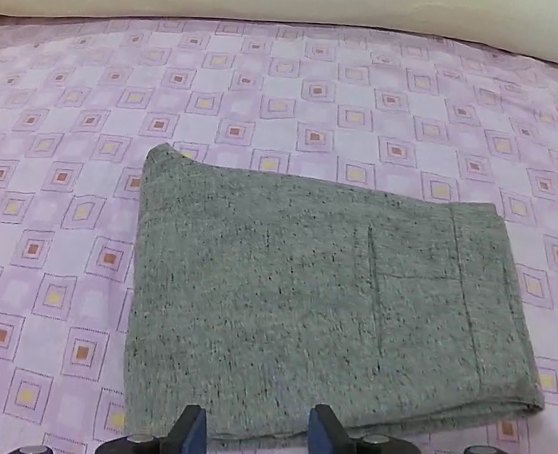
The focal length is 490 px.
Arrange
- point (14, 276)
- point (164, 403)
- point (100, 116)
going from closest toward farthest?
point (164, 403) → point (14, 276) → point (100, 116)

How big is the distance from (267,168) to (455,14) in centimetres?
35.6

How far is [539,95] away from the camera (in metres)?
0.537

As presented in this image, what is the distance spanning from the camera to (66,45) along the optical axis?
56.7 cm

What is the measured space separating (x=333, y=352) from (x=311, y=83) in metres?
0.313

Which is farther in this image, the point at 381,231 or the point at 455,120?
the point at 455,120

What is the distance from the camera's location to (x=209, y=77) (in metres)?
0.519

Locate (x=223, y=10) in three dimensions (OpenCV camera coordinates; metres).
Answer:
(-0.069, -0.283, 0.586)

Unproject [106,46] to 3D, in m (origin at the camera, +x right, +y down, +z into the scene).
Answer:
(-0.211, -0.233, 0.559)

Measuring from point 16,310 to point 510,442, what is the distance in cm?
38.9

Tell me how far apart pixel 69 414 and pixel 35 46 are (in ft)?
1.628

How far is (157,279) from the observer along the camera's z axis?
0.337m

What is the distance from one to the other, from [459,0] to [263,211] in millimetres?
420

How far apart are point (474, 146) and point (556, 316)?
0.640 ft

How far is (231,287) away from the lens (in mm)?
339

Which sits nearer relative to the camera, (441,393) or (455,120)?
(441,393)

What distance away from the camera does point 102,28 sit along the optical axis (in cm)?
58.6

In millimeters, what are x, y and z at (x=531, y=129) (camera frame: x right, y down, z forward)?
(285, -120, 497)

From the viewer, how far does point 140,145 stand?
0.457 meters

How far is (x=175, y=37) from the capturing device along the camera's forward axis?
0.568m

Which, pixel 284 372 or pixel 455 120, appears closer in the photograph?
pixel 284 372

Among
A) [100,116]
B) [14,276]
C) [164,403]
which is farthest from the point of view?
[100,116]

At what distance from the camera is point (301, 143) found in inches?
18.20
